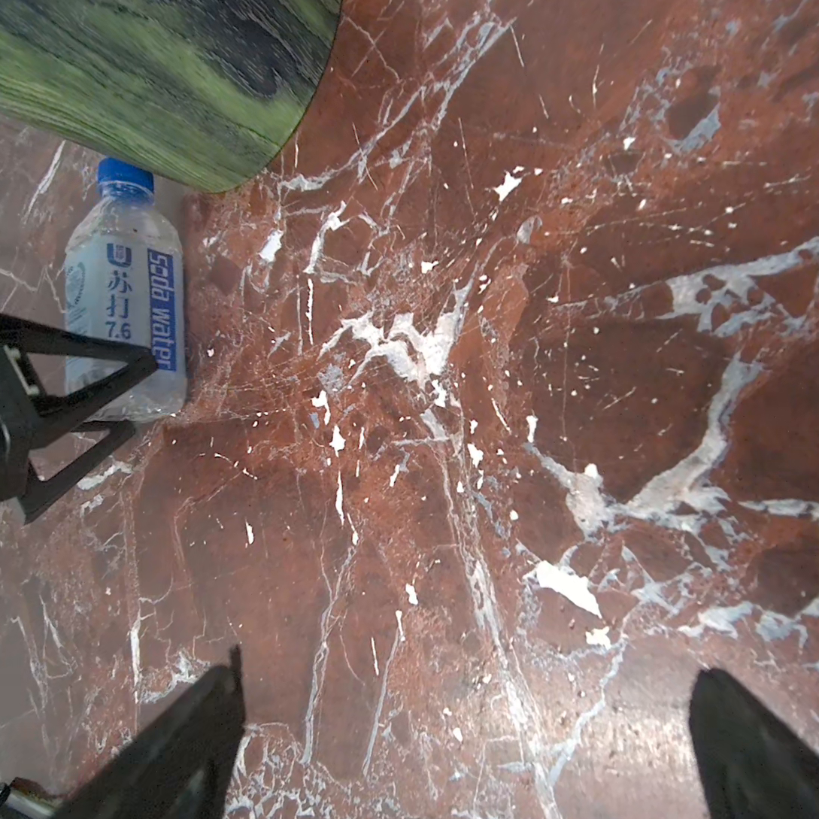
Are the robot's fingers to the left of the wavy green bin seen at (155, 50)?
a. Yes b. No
b
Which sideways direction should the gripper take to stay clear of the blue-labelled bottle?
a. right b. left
a
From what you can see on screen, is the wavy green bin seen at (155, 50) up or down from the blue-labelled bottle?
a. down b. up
b
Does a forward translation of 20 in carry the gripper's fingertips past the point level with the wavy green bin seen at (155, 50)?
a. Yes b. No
a
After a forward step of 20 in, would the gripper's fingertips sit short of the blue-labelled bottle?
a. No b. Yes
a
